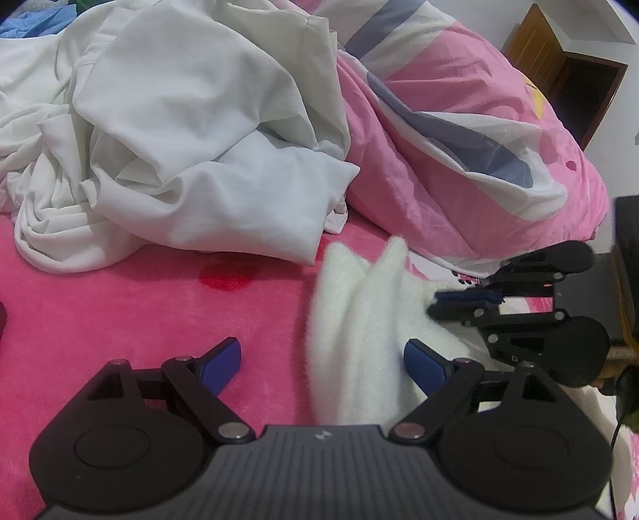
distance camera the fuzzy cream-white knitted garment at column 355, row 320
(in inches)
It's 6.3 inches away.
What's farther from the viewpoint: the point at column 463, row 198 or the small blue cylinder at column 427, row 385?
I can't spot any small blue cylinder.
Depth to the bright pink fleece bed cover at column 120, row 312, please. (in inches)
Roughly 5.3 inches from the viewpoint.
